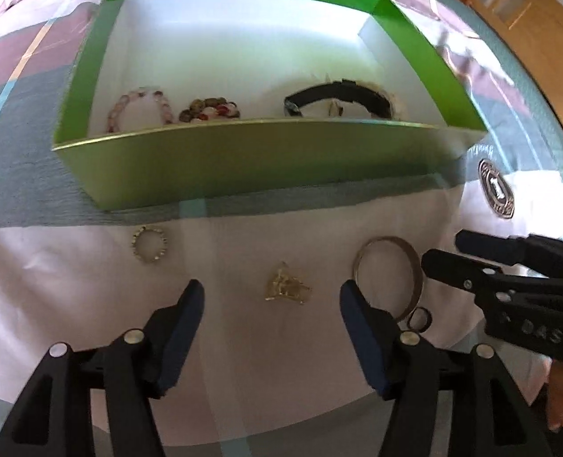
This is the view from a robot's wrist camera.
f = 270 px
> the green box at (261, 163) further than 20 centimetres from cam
No.
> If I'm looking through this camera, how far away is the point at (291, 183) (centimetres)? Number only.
17
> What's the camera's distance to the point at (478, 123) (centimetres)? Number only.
17
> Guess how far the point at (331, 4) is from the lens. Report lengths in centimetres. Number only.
22
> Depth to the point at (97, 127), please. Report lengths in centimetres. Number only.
13
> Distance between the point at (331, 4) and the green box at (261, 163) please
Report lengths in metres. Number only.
0.24
